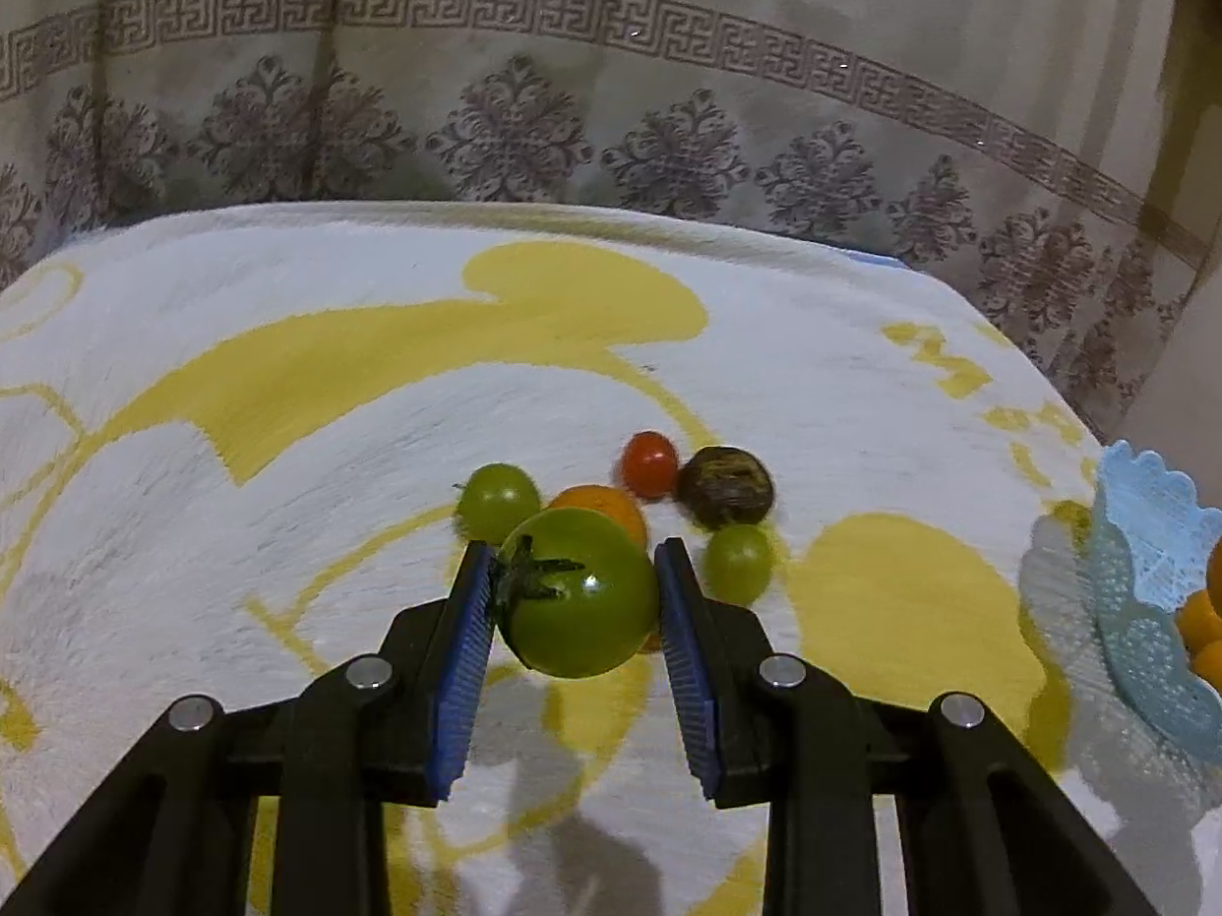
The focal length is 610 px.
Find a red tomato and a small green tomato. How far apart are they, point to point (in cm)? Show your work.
Red tomato: at (648, 462), depth ≈ 24.4 cm
Small green tomato: at (496, 499), depth ≈ 21.3 cm
Offset in the image plane ≈ 5.9 cm
Depth offset = 24.4 − 21.3 = 3.1 cm
Straight-line distance = √(offset in the image plane² + depth offset²) = √(5.9² + 3.1²) = 6.7 cm
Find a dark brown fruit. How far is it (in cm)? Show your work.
Position in the image: (725, 484)
Edges: (674, 494), (772, 480)
Apparent span = √((772 − 674)² + (494 − 480)²) = 99 px
Real span ≈ 4.1 cm
Distance from the camera = focal length × real span / apparent span = 610 × 4.1 / 99 = 25.3 cm
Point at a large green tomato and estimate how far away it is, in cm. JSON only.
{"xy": [580, 590], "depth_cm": 10.6}
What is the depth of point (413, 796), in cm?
6.5
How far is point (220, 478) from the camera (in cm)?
20.9
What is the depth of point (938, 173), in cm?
54.2
